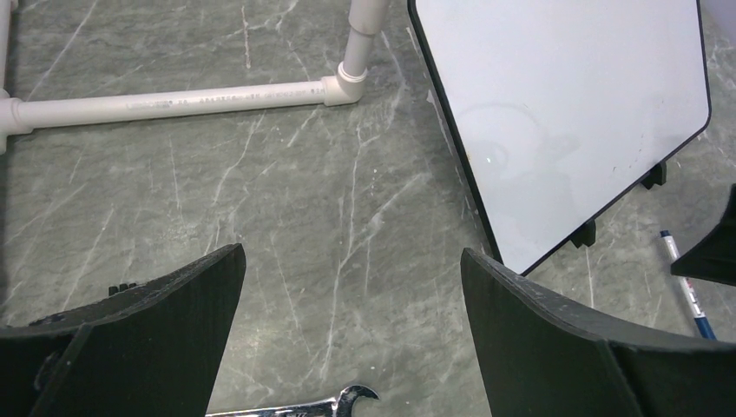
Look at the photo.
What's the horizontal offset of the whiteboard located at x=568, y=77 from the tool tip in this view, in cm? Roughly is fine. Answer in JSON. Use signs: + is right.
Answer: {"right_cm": 21}
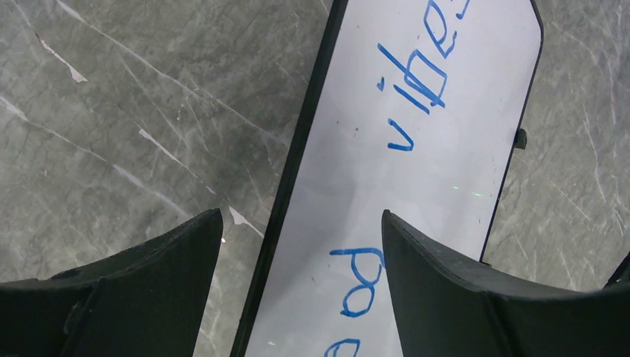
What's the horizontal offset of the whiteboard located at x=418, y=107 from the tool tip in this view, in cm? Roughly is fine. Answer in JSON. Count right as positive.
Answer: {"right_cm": 7}
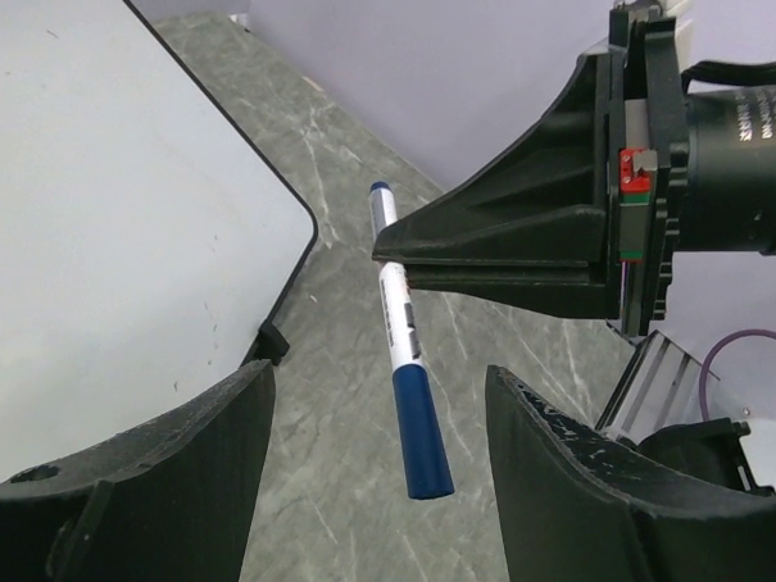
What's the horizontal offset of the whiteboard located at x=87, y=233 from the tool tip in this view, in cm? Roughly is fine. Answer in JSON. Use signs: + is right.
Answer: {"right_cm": -19}
